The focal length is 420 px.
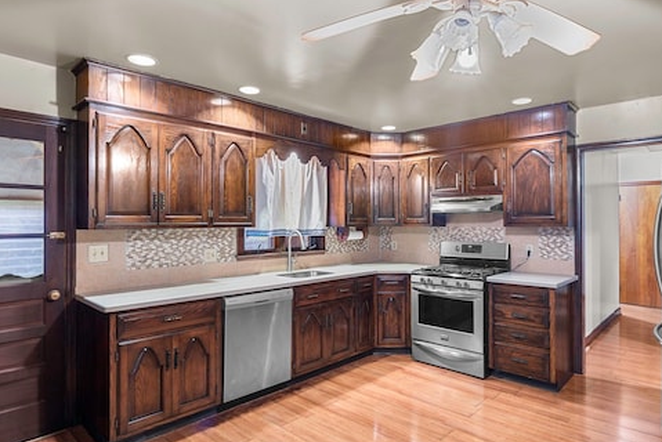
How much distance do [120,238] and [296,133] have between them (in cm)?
169

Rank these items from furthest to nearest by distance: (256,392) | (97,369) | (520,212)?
(520,212) > (256,392) > (97,369)

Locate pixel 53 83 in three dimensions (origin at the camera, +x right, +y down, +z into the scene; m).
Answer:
(-1.79, -0.89, 2.78)

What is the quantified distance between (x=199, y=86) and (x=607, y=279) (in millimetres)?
5097

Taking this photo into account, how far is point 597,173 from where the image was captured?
450cm

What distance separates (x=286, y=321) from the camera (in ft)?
10.8

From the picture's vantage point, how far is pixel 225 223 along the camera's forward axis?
130 inches

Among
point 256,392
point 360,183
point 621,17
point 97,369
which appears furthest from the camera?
point 360,183

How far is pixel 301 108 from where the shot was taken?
145 inches

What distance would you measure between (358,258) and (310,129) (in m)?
1.66

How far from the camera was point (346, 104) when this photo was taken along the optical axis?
3536 mm

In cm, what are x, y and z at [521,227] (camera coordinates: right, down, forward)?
(186, 6, 396)

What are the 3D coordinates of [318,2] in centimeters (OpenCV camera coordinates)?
(-5, -100, 191)

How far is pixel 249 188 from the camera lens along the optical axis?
3446mm

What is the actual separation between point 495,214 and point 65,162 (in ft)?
12.0

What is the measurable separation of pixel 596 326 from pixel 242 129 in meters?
4.38

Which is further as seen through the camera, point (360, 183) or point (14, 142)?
point (360, 183)

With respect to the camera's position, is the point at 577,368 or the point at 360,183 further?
the point at 360,183

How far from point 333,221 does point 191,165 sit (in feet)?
5.23

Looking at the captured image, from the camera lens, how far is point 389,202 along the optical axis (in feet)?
15.1

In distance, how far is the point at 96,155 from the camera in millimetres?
2686

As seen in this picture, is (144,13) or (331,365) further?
(331,365)

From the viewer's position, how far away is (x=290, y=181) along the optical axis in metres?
3.74
